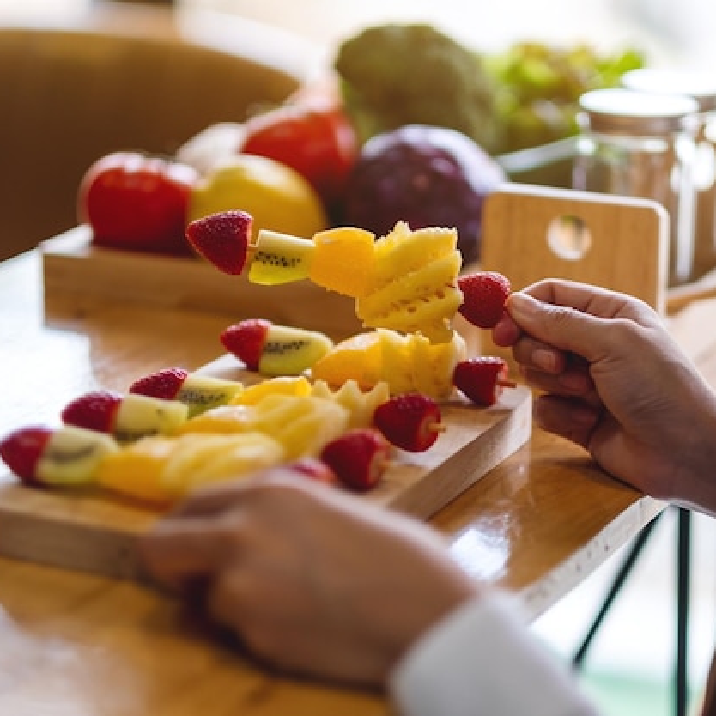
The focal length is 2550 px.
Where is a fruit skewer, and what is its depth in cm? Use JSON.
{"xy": [349, 266], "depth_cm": 140.6}
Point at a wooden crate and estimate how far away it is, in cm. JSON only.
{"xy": [503, 251], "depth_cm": 161.1}
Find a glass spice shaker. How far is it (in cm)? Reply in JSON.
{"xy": [704, 158], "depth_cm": 179.3}
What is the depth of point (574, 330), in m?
1.389
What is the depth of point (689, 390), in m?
1.387
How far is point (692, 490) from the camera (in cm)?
139.5
